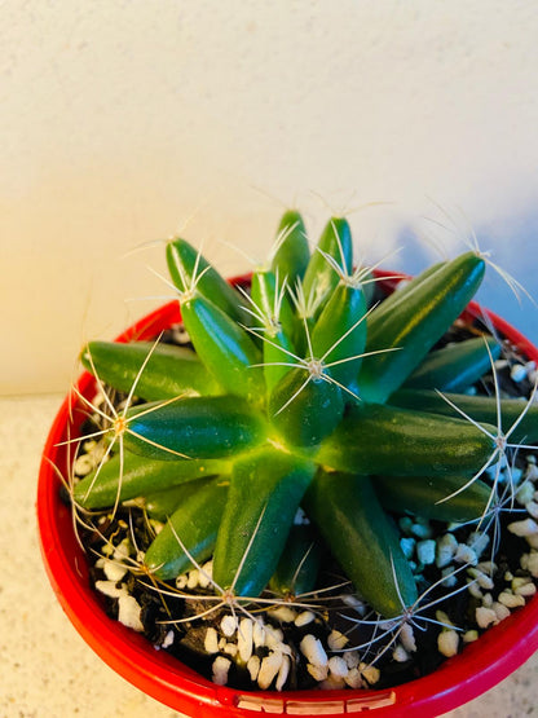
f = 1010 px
In the depth comparison of pixel (104, 139) and the small pebble at (245, 639), the closer one is the small pebble at (245, 639).
The vector from pixel (104, 139) to the green succulent finger at (405, 443) has a length of 12 cm.
From the viewpoint of this photo, the green succulent finger at (405, 443) is 18 cm away.
